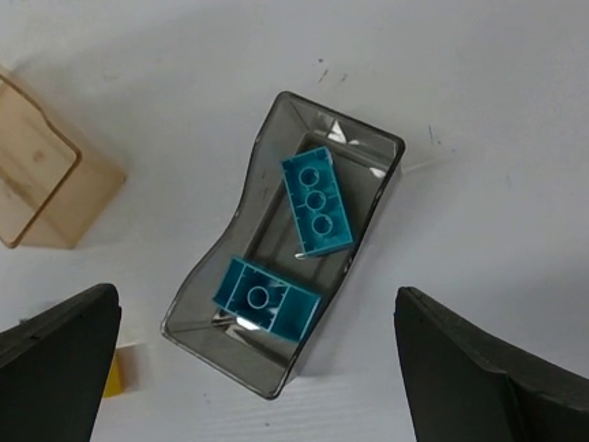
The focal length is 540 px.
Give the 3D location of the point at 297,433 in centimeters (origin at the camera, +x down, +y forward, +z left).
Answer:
(13.8, 34.5, -0.2)

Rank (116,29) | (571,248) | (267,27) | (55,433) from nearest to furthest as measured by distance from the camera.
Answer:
(55,433) → (571,248) → (267,27) → (116,29)

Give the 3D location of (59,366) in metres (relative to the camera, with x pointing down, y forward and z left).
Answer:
(0.030, 0.108, 0.049)

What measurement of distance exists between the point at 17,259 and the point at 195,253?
15.2 cm

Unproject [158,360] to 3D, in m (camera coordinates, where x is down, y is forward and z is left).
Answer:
(0.099, 0.373, 0.096)

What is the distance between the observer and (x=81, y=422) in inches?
4.74

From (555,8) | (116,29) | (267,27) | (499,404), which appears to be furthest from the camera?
(116,29)

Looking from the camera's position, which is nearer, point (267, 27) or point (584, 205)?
point (584, 205)

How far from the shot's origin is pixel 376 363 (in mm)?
340

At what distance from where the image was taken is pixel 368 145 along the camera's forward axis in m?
0.331

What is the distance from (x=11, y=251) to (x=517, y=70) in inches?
15.42

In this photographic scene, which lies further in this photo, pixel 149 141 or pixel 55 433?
pixel 149 141

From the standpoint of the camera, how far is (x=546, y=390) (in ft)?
0.253

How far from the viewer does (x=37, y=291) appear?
0.403 meters

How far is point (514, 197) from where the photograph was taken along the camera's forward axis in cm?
33.5

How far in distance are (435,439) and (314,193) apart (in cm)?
23.5

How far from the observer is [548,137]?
33.6 centimetres

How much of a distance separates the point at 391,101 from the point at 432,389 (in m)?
0.275

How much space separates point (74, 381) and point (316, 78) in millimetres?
300

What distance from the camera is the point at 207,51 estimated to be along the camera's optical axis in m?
0.398

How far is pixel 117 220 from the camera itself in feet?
1.299

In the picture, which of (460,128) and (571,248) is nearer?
(571,248)

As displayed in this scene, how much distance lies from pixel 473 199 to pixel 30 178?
1.093 feet
